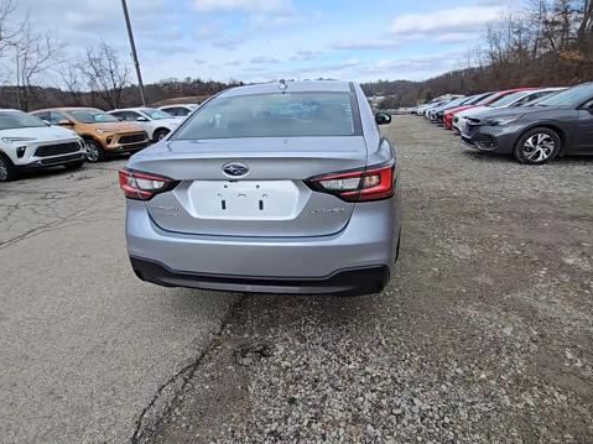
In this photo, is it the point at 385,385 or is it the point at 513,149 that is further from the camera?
the point at 513,149

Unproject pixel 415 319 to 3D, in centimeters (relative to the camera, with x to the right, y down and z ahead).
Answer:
(78, 64, 260)

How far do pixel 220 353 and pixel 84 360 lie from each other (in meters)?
0.79

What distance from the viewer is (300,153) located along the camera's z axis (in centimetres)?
207

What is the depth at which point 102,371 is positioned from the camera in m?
2.25

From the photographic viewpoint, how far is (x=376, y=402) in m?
1.95

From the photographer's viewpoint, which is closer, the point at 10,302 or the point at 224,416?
the point at 224,416

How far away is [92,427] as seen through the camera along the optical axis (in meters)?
1.87

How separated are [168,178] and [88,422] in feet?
4.12

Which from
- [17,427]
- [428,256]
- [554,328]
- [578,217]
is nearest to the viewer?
[17,427]

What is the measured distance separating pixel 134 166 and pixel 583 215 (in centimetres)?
467

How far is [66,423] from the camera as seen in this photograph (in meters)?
1.90

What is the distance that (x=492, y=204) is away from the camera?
200 inches

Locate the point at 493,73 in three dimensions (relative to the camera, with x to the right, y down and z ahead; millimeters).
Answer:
(22830, -17219, 46142)

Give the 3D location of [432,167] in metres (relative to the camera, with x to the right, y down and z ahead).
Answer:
(2.67, -1.07, 7.81)

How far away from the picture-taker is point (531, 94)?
1185cm

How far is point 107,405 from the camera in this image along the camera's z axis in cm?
201

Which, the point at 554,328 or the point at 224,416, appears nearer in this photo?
the point at 224,416

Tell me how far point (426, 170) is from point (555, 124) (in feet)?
7.72

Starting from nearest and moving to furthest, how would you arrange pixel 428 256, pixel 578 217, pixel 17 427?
pixel 17 427, pixel 428 256, pixel 578 217

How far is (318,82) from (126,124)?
974 cm

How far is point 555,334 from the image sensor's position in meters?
2.39

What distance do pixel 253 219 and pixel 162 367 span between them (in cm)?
99
